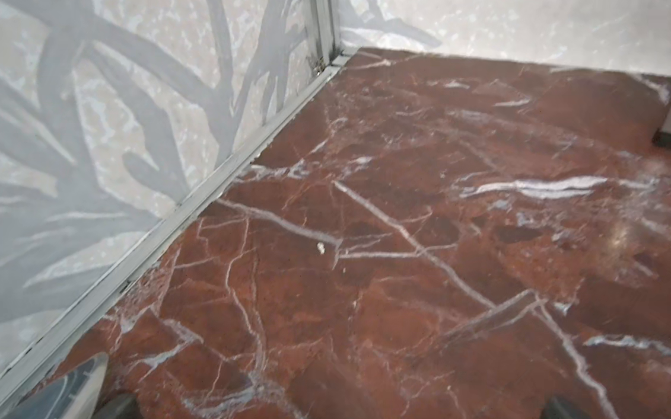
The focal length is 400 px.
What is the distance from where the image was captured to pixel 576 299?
0.21 meters

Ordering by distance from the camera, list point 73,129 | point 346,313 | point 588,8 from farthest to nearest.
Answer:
point 588,8 → point 73,129 → point 346,313

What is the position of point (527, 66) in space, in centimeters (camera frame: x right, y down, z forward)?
(19.5, -13.6, 39.6)

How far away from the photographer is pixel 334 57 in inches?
20.42

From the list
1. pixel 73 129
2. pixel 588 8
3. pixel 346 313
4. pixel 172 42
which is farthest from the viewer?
pixel 588 8

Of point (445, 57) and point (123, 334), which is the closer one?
point (123, 334)

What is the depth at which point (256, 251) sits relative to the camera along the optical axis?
0.26m

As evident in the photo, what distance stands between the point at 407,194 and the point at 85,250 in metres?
0.25

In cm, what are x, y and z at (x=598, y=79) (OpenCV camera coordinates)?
(24.6, -11.4, 36.4)

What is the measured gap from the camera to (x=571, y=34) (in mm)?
402

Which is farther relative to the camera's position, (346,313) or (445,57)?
(445,57)

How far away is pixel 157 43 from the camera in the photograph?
1.069 ft

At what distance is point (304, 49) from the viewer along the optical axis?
1.660ft

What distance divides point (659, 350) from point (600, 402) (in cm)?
4.3

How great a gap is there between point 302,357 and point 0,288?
0.21 meters

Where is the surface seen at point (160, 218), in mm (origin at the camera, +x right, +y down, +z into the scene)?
(-158, 7, 364)

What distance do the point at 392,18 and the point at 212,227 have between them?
339mm

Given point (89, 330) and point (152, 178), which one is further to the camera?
point (152, 178)

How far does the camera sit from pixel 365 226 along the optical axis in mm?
266

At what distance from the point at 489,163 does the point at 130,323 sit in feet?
0.85

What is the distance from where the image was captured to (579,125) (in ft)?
1.04

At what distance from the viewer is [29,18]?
0.24 m
